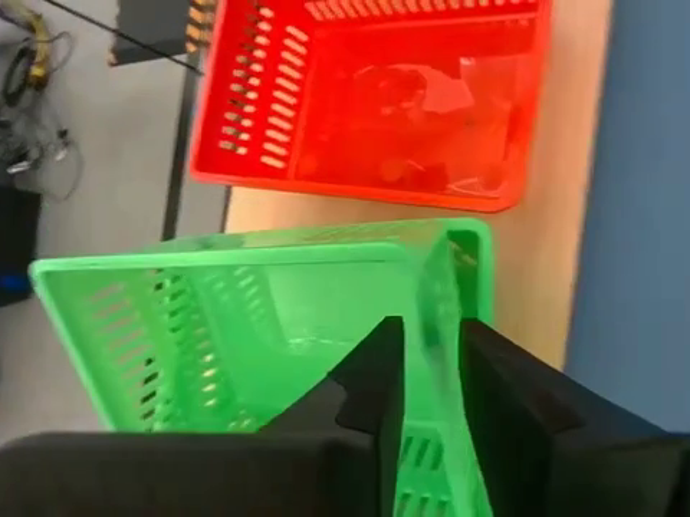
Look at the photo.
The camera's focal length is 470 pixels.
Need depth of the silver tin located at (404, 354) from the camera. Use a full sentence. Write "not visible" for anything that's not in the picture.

not visible

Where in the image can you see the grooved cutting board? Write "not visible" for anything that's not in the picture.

not visible

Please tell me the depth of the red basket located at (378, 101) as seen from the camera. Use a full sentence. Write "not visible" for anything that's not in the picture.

As far as I can tell, the red basket located at (378, 101) is 10.1 inches from the camera.

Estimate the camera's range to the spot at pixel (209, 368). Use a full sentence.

The estimated depth of the spot at pixel (209, 368) from the camera is 8.1 inches.

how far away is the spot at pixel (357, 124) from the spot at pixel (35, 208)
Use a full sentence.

Measured in 3D, the distance from the spot at pixel (35, 208) to the spot at pixel (357, 124) is 84.4 inches.

